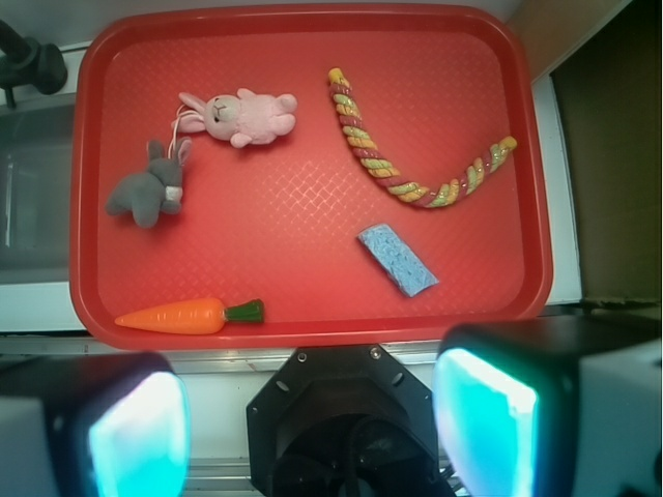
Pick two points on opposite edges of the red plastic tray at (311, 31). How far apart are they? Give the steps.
True size ~ 42.4 cm
Edges: (72, 183), (541, 168)
Apparent size = sqrt((541 - 72)**2 + (183 - 168)**2) = 469 px
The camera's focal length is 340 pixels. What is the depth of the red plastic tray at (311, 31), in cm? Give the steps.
Depth = focal length * true size / apparent size = 340 * 42.4 / 469 = 30.7 cm
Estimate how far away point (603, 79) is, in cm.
26.9
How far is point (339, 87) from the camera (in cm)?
30.7
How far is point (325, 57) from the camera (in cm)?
32.0
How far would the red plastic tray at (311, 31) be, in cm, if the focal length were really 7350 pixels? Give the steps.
Depth = focal length * true size / apparent size = 7350 * 42.4 / 469 = 664.5 cm
